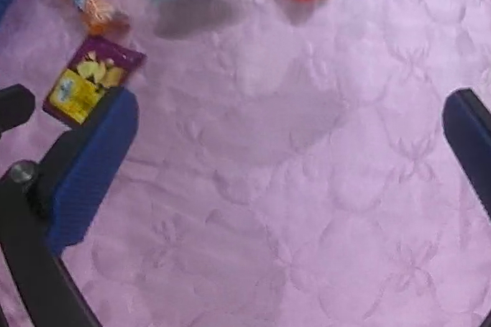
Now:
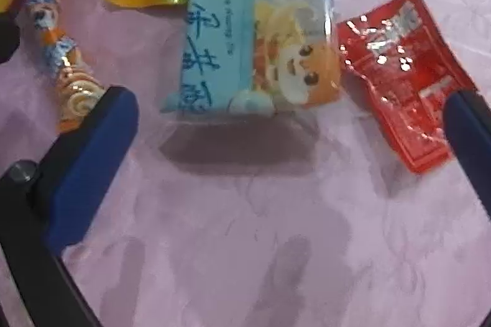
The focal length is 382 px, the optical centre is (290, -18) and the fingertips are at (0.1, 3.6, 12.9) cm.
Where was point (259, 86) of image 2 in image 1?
out of view
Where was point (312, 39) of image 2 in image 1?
out of view
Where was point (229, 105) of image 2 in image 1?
out of view
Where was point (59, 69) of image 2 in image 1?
[85, 0]
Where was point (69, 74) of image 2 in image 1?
[92, 2]
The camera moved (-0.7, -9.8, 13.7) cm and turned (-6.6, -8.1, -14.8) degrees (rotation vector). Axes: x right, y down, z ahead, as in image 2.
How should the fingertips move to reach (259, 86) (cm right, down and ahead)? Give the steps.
In image 1: out of view, so can't triangulate
Depth ≈ 15.3 cm
Right of the camera = (x - centre x) * depth / focal length = (259 - 290) * 15.3 / 382 = -1.2 cm
Down from the camera = (y - centre y) * depth / focal length = (86 - (-18)) * 15.3 / 382 = 4.2 cm
Offset = (right, down, depth) - fingertips = (-1.2, 4.2, 15.3) - (0.1, 3.6, 12.9) = (-1.3, 0.6, 2.4) cm
Between the fingers? no
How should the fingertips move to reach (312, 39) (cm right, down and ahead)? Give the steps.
In image 1: out of view, so can't triangulate
Depth ≈ 16.2 cm
Right of the camera = (x - centre x) * depth / focal length = (312 - 290) * 16.2 / 382 = 0.9 cm
Down from the camera = (y - centre y) * depth / focal length = (39 - (-18)) * 16.2 / 382 = 2.4 cm
Offset = (right, down, depth) - fingertips = (0.9, 2.4, 16.2) - (0.1, 3.6, 12.9) = (0.8, -1.2, 3.3) cm
Between the fingers? no
